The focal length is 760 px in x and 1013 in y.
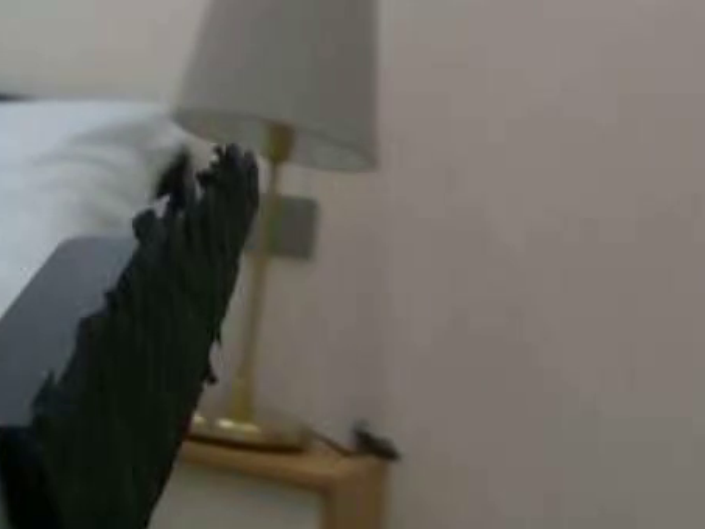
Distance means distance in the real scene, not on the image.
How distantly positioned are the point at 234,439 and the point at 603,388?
0.63 metres

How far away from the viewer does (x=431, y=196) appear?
1443mm

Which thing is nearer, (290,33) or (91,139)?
(290,33)

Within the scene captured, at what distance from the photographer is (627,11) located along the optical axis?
1.37 metres

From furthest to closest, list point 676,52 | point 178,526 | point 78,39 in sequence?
point 78,39 → point 676,52 → point 178,526

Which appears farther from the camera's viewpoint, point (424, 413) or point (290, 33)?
point (424, 413)

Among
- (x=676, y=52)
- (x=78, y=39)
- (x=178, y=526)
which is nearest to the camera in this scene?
(x=178, y=526)

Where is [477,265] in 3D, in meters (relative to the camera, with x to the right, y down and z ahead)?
(0.234, 0.001, 1.402)

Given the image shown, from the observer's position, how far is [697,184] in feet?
4.27

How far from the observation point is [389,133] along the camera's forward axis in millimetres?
1469

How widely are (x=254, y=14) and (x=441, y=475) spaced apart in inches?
26.36

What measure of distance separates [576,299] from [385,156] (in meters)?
0.42

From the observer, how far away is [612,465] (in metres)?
1.28

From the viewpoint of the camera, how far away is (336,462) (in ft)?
3.75

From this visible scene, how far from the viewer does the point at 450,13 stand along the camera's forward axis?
1.47 meters

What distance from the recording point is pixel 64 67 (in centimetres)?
167.0

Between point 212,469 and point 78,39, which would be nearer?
point 212,469

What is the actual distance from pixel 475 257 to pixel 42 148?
760mm

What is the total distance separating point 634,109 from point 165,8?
95.6cm

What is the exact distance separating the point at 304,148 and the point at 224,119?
0.410 feet

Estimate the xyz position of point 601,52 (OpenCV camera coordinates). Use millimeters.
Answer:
(474, -304, 1377)

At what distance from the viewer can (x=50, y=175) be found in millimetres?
1387

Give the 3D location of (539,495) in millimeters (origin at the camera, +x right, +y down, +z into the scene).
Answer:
(327, 302, 1310)
